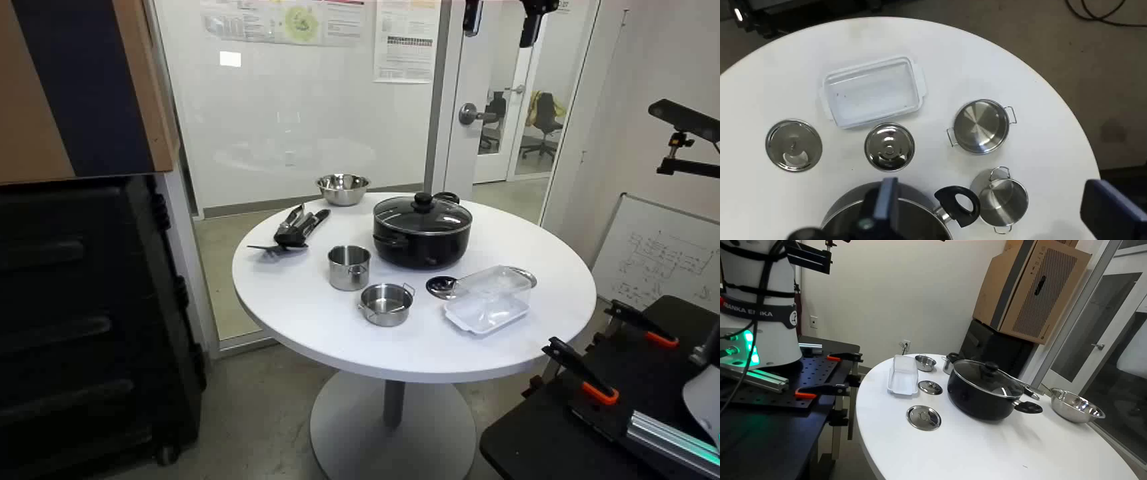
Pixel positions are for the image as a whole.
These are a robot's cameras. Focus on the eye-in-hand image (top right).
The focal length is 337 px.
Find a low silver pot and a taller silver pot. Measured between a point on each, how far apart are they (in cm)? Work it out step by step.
Low silver pot: at (981, 126), depth ≈ 60.1 cm
Taller silver pot: at (1003, 203), depth ≈ 62.0 cm
Offset in the image plane ≈ 14.7 cm
Depth offset = 62.0 - 60.1 = 1.9 cm
Total distance = sqrt(offset in the image plane^2 + depth offset^2) = sqrt(14.7^2 + 1.9^2) = 14.8 cm
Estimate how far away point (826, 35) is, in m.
0.577
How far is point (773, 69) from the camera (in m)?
0.586
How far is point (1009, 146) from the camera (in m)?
0.649
